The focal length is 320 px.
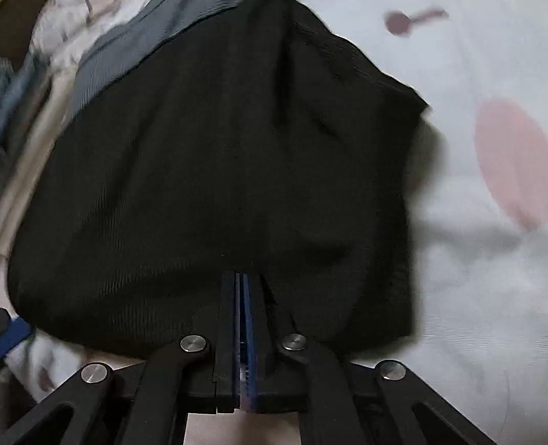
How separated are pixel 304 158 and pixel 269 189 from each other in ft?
0.052

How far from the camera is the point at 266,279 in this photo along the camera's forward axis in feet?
0.351

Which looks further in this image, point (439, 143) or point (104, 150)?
point (104, 150)

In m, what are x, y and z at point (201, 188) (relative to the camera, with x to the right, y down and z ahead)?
(-0.029, -0.013, 0.123)

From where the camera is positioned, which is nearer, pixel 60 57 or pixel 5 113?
pixel 5 113

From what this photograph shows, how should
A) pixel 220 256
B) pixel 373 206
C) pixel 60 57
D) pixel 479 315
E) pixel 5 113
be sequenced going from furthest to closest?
pixel 60 57 → pixel 5 113 → pixel 220 256 → pixel 373 206 → pixel 479 315

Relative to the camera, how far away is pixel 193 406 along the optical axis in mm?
69

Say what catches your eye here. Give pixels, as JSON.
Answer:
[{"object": "pink cartoon-print bedspread", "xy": [520, 53]}]

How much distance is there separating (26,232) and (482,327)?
247 mm

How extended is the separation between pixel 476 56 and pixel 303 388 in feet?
0.424

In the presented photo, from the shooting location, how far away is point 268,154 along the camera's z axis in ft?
0.362

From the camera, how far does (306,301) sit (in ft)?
0.318

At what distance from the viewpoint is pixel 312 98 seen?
11.0 cm

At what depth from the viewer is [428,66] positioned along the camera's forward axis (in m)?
0.105

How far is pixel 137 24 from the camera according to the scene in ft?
0.574

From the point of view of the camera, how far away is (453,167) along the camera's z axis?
89 mm

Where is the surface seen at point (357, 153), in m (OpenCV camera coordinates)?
(0.027, -0.022, 0.098)

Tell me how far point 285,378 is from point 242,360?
16 millimetres
